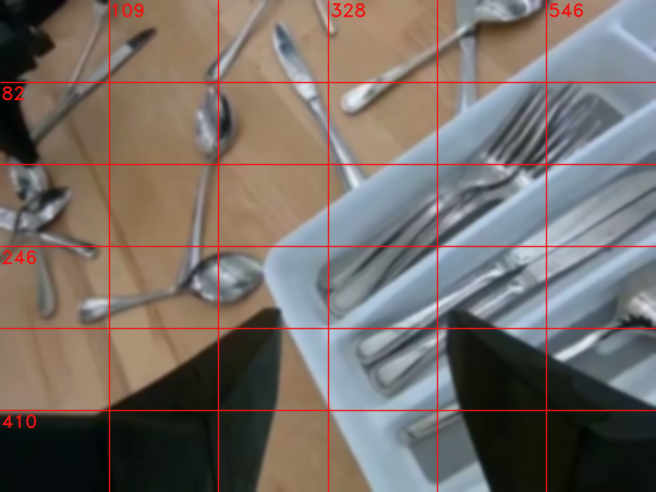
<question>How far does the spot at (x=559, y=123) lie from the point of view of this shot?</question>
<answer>10.6 inches</answer>
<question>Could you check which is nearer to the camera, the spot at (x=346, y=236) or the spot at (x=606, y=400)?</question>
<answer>the spot at (x=606, y=400)</answer>
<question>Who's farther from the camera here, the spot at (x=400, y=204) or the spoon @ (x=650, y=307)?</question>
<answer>the spot at (x=400, y=204)</answer>
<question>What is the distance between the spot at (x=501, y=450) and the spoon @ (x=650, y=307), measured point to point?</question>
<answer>8.1 inches</answer>
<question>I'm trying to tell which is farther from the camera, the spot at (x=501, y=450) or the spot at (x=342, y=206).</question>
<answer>the spot at (x=342, y=206)</answer>
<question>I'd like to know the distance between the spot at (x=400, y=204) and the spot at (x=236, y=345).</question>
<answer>9.1 inches</answer>
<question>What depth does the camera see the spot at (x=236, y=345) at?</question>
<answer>3.2 inches</answer>
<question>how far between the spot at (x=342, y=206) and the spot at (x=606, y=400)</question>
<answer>8.9 inches</answer>
